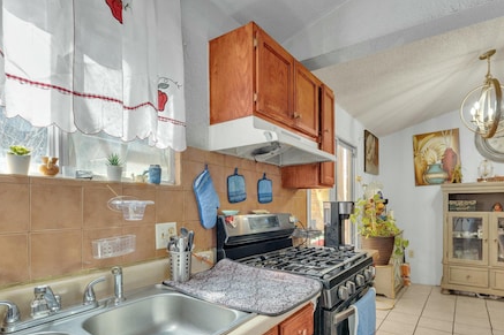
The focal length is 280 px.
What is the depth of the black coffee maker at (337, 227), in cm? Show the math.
Opposite edges: (338, 201), (338, 247)
Real span ≈ 33.9 cm
Span in the image = 247 - 201 = 46 px
Distance = focal length · real span / span in the image = 280 · 33.9 / 46 = 206.3 cm
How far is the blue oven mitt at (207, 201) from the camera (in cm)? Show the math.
Opposite edges: (201, 172), (213, 228)
Real span ≈ 31.5 cm
Span in the image = √((213 - 201)² + (228 - 172)²) = 57 px
Distance = focal length · real span / span in the image = 280 · 31.5 / 57 = 154.7 cm
